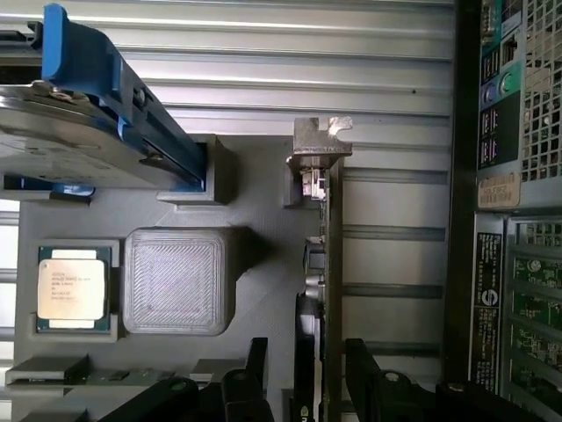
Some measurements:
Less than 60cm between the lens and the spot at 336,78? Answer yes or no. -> Yes.
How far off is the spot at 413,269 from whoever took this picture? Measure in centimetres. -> 23.7cm.
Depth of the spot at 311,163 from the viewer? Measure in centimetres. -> 13.4cm.
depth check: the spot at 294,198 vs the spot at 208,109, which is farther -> The spot at 208,109.
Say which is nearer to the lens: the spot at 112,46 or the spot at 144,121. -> The spot at 112,46.
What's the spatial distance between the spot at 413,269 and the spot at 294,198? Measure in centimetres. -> 10.2cm.
